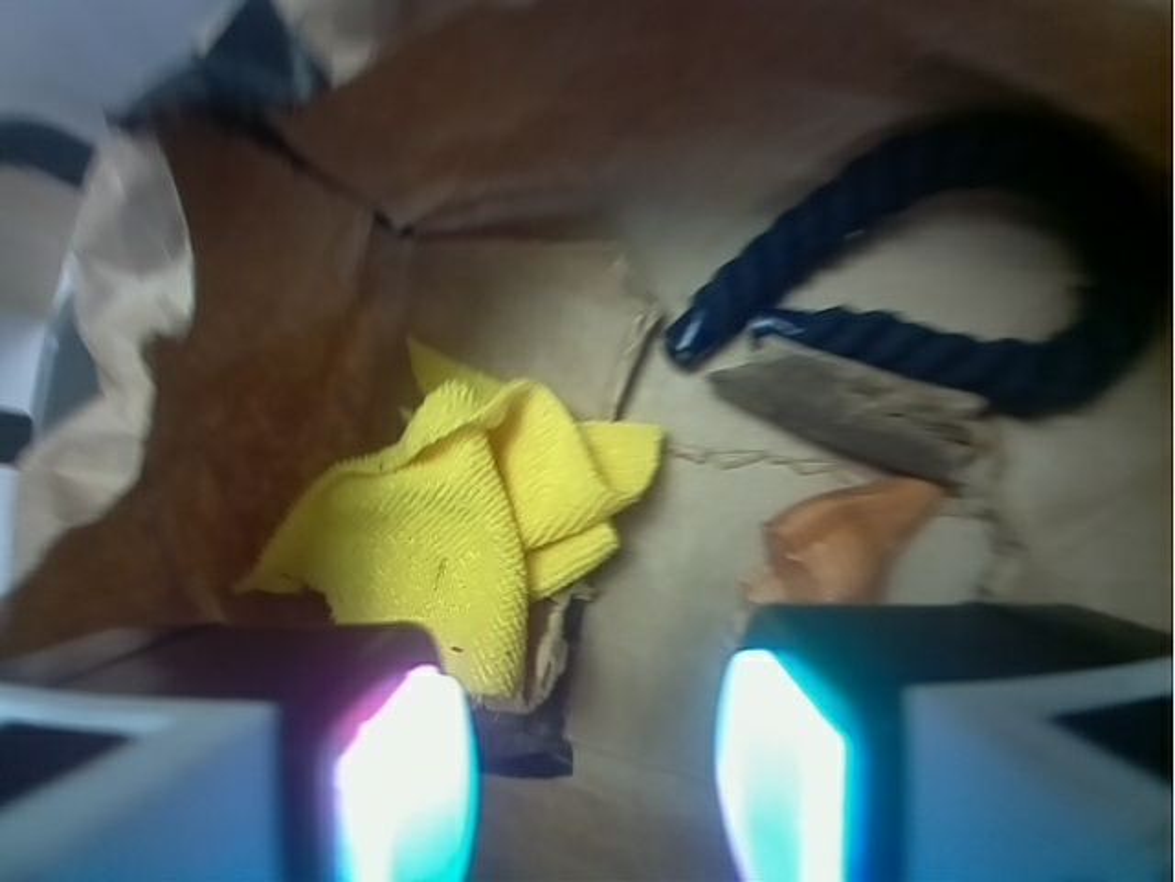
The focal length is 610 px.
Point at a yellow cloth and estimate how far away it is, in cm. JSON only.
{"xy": [467, 522], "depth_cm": 15.6}
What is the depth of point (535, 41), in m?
0.132
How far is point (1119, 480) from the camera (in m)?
0.131
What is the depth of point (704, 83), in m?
0.146
